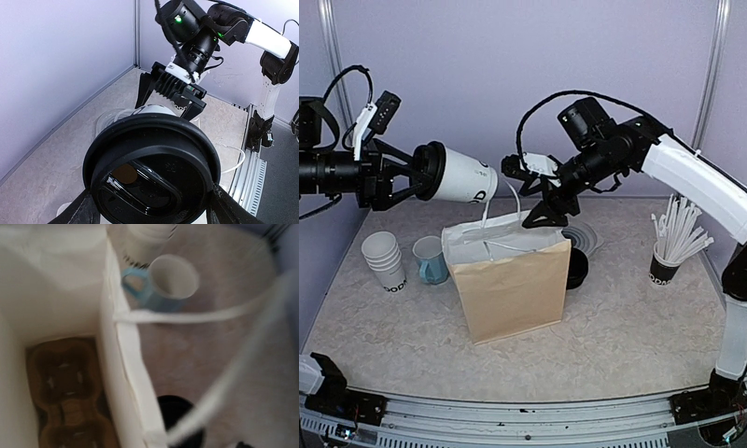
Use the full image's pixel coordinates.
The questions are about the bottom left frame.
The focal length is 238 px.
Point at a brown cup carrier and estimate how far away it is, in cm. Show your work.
Position in the image: (69, 399)
Edge pixels: (34, 403), (103, 391)
Size in pixels = √((103 − 34)² + (403 − 391)²) = 70 px
Actual size ≈ 9.9 cm
Depth = focal length × actual size / size in pixels = 238 × 9.9 / 70 = 33.7 cm
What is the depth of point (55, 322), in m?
0.284
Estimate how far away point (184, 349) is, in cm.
44.4
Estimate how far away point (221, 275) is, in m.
0.544
